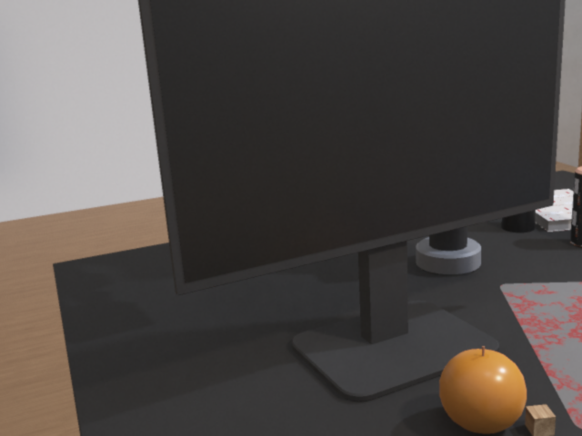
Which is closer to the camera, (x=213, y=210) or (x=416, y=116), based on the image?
(x=213, y=210)

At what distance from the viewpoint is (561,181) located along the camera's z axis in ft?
4.933

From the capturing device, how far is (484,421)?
0.596 metres

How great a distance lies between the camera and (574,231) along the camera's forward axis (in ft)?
3.559

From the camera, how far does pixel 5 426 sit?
7.405 ft

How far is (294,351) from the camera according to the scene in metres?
0.809

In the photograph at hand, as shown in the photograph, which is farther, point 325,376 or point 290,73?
point 325,376

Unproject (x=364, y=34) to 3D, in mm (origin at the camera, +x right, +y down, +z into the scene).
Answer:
(77, -194, 674)

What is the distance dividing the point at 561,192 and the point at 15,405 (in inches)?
80.02

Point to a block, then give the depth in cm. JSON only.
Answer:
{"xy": [540, 421], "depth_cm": 61.1}

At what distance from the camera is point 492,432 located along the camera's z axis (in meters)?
0.612

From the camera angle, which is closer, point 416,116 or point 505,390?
point 505,390

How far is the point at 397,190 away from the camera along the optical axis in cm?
74.1

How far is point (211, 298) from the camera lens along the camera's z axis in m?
0.986

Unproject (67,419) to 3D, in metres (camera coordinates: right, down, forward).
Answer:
(-0.783, 0.707, 2.272)

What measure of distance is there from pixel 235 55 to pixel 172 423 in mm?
385

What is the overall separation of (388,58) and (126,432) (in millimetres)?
484

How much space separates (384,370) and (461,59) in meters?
0.369
